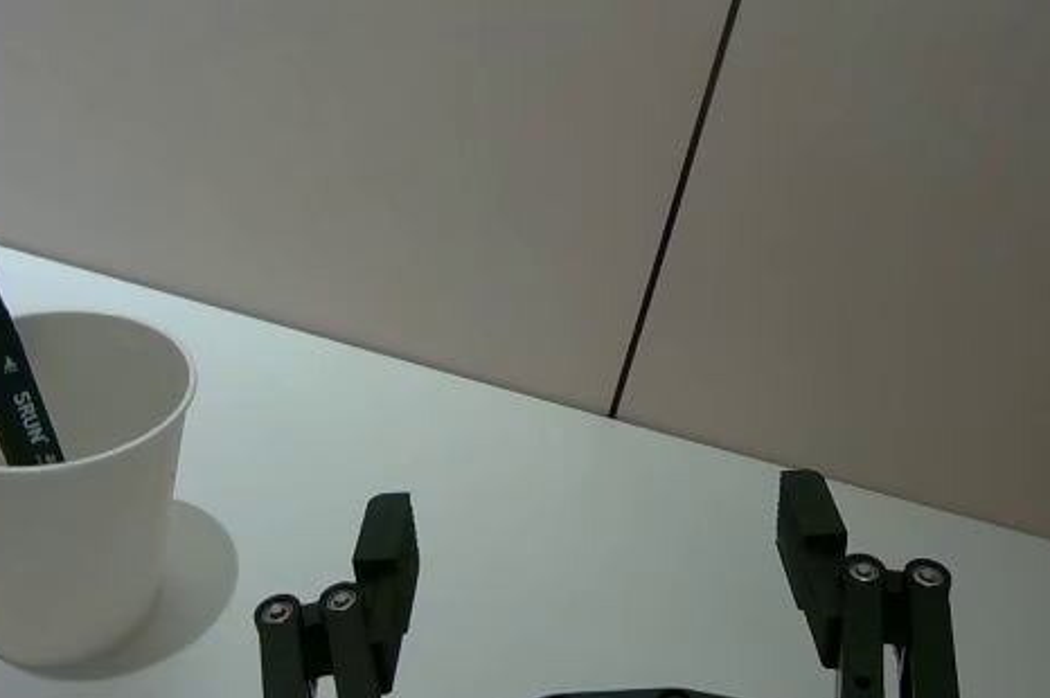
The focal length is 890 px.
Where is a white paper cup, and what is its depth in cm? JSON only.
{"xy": [57, 546], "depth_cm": 28.7}
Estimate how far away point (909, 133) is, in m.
0.422
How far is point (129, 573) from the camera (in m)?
0.317
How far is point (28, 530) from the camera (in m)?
0.279
